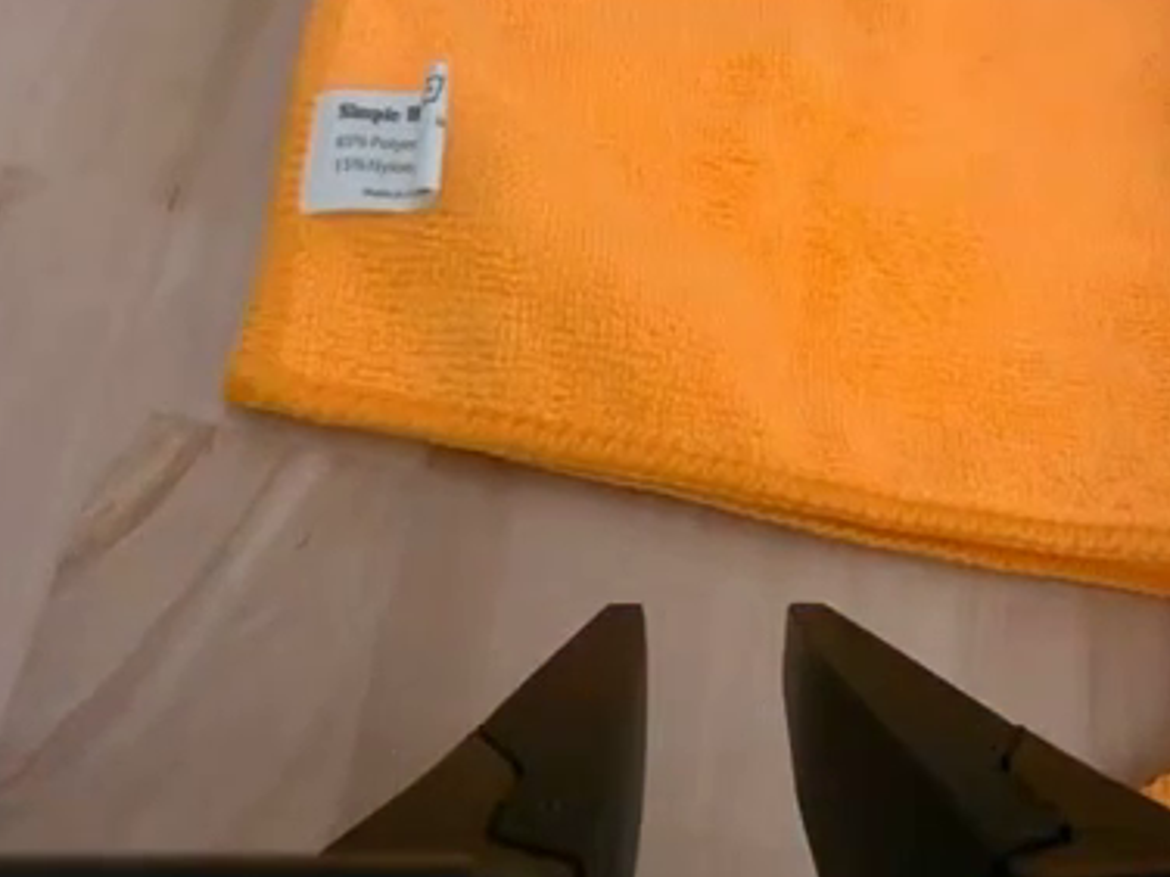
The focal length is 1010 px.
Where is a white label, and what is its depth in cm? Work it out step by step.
Position in the image: (371, 144)
Opposite edges: (309, 138), (443, 138)
Span in pixels = 443 − 309 = 134 px
True span ≈ 2.1 cm
Depth = focal length × true span ÷ span in pixels = 1010 × 2.1 ÷ 134 = 15.8 cm
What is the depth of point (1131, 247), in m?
0.194
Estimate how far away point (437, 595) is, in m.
0.153
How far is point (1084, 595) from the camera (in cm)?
18.1
